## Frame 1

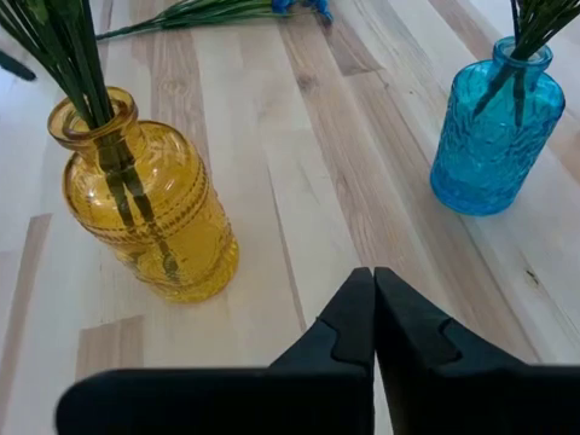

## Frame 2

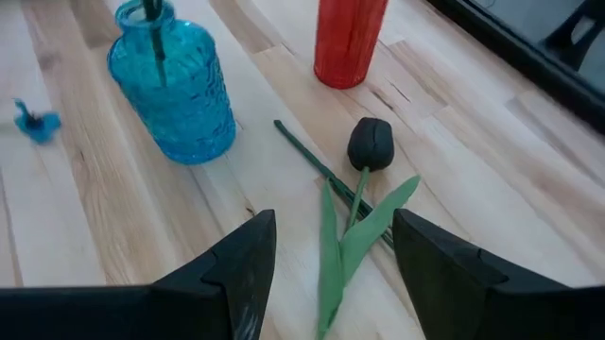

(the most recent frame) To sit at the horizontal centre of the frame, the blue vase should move right.
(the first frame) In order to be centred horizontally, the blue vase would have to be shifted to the left.
